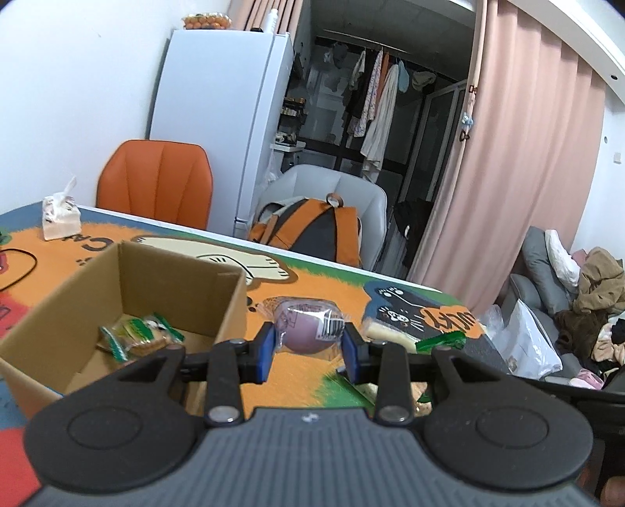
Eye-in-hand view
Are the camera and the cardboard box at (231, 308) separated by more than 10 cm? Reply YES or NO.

YES

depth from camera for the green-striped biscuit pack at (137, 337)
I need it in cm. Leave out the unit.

24.7

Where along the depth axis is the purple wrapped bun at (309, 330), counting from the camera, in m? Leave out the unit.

0.142

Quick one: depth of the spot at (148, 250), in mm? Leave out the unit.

280

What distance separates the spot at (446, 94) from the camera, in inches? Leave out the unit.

93.1

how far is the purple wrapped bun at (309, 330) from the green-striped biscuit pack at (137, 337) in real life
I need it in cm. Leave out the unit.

20.6

